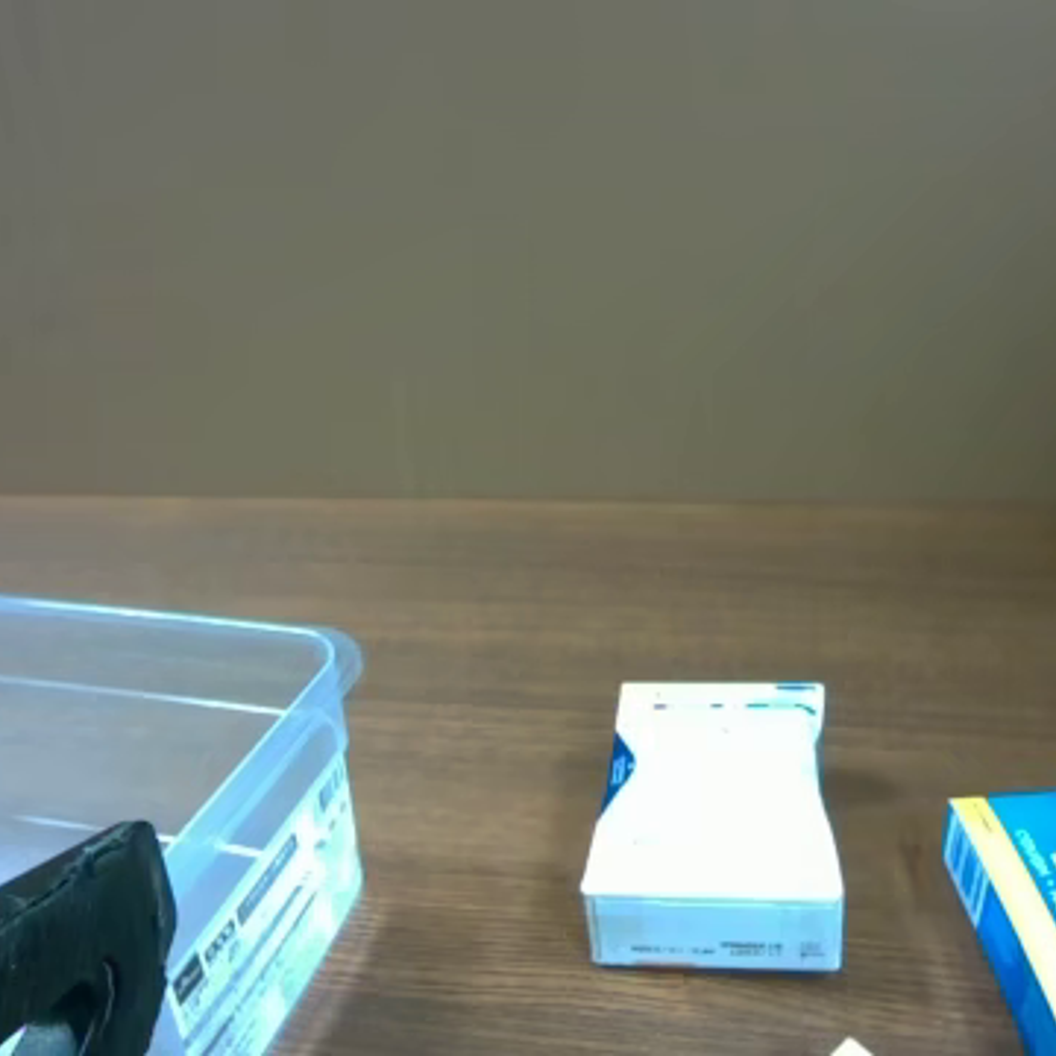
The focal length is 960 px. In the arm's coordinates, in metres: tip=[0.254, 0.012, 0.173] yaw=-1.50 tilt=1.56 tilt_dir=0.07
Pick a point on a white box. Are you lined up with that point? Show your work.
White box: at (714, 869)
Spot straight below the gripper: below the image
Error right in the image ≈ 0.016 m
Error up in the image ≈ 0.147 m
Image right, in the arm's axes = (cos(yaw), sin(yaw)) = (cos(-1.50), sin(-1.50)) = (0.071, -0.997)
Image up, in the arm's axes = (-sin(yaw), cos(yaw)) = (0.997, 0.071)
Move = error right * image right + error up * image up = 0.016 * (0.071, -0.997) + 0.147 * (0.997, 0.071) = (0.148, -0.006) m
Goal = tip + move = (0.254, 0.012) + (0.148, -0.006) = (0.402, 0.006) m
Length of the move = sqrt(0.148^2 + (-0.006)^2) = 0.148 m
Lined up (within 0.02 m)? 0.148 >= 0.02, so no
